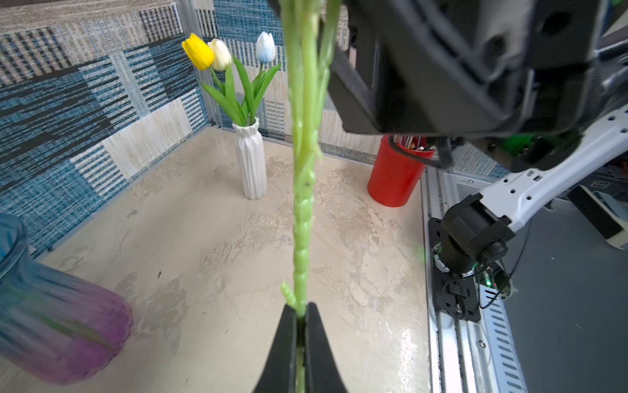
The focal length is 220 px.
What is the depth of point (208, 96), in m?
0.760
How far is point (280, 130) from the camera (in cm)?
76.7
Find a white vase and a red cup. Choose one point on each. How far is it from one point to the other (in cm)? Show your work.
White vase: at (249, 148), depth ≈ 44.3 cm
Red cup: at (397, 171), depth ≈ 47.7 cm
Difference across the image ≈ 31.6 cm
Depth difference = 47.7 - 44.3 = 3.4 cm
Distance = √(difference across the image² + depth difference²) = √(31.6² + 3.4²) = 31.8 cm
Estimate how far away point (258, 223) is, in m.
0.496
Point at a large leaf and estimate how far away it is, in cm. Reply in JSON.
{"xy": [234, 113], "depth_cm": 40.6}
